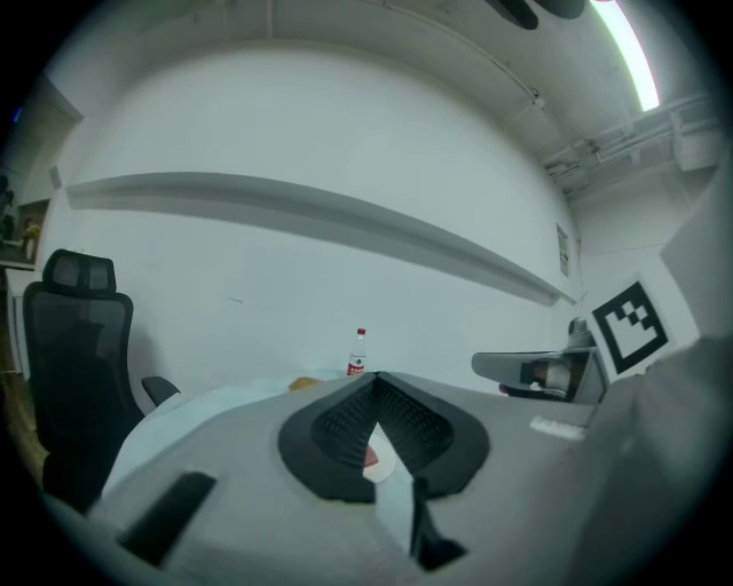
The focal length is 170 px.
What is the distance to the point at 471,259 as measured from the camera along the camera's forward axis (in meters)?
1.05

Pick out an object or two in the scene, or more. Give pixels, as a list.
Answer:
- meat (370, 459)

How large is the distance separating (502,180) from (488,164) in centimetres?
16.6

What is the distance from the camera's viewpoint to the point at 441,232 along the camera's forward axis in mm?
835

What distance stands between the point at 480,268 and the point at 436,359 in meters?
0.69

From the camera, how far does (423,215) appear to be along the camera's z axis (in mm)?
758

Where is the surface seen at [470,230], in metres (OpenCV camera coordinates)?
(0.554, -0.335, 0.843)

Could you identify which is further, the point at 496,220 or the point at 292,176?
the point at 496,220

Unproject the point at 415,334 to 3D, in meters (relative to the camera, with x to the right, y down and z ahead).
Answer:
(0.250, 0.236, 0.907)

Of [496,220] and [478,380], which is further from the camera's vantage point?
[478,380]

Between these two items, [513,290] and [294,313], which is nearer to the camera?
[294,313]

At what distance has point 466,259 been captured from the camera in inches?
40.78

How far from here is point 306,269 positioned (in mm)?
761

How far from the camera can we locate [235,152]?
52.0cm

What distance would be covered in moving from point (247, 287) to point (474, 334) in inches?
52.80

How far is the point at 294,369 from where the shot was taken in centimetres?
72.8

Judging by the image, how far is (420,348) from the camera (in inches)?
36.06

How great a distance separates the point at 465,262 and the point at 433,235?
339 mm
